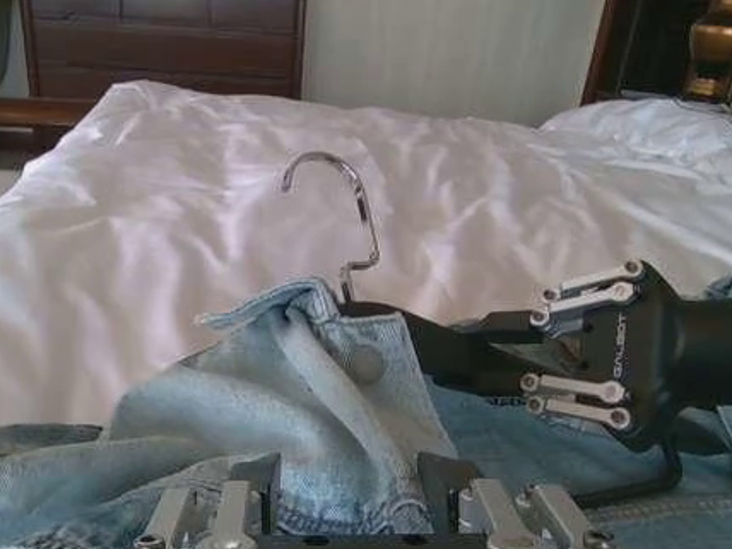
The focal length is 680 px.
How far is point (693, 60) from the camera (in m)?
2.337
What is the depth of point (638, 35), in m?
3.316
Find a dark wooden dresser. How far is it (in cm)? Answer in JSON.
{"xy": [105, 21], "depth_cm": 271.8}
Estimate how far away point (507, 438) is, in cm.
41.4
